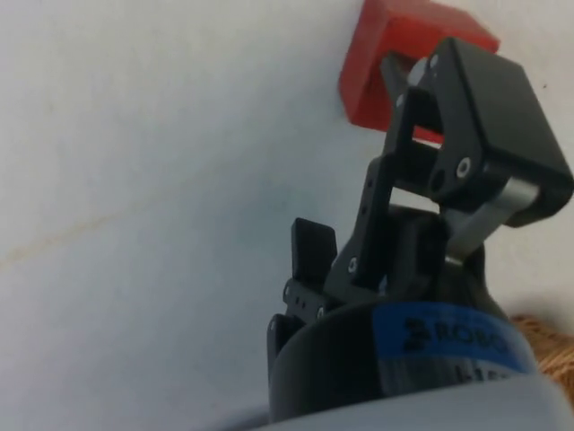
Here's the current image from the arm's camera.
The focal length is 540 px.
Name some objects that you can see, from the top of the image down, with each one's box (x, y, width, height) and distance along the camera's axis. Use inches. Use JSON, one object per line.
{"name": "red block", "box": [339, 0, 161, 131], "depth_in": 8.5}
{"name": "brown wicker basket", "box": [512, 315, 62, 92], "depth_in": 12.7}

